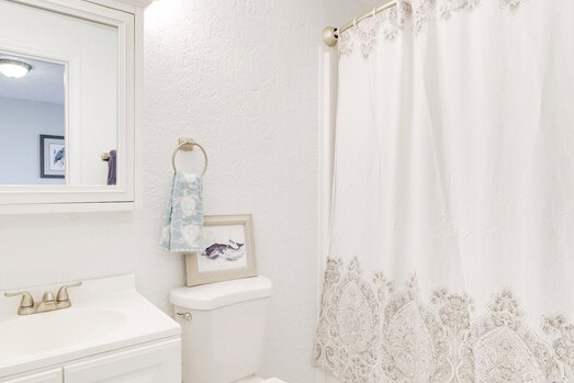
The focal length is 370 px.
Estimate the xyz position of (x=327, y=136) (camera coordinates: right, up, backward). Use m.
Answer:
(0.21, 0.29, -1.97)

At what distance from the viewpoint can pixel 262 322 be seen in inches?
61.3

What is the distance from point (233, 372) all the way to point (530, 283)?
1.10 m

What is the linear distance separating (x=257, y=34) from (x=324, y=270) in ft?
4.03

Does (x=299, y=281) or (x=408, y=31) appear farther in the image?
(x=299, y=281)

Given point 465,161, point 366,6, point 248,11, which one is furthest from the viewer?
point 366,6

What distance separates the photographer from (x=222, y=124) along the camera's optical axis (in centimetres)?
166

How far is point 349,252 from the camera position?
5.98ft

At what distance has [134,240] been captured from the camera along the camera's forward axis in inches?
56.6

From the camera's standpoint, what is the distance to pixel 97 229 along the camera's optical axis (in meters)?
1.36

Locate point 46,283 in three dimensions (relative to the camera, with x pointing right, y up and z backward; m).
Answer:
(-0.83, -0.32, -1.26)

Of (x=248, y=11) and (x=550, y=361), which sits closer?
(x=550, y=361)

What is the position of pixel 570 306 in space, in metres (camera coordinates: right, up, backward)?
(0.83, -0.34, -1.13)

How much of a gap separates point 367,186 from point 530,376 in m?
0.90

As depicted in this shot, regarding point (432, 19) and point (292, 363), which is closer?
point (432, 19)

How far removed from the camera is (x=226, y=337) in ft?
4.72

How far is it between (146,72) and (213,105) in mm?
307

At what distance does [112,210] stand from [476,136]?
132 centimetres

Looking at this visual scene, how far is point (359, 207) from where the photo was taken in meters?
1.77

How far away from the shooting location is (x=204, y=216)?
160 cm

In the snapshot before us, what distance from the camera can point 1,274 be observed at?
47.0 inches

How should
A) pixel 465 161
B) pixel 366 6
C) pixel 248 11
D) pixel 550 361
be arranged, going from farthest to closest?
1. pixel 366 6
2. pixel 248 11
3. pixel 465 161
4. pixel 550 361

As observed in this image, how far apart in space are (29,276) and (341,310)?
4.36 ft
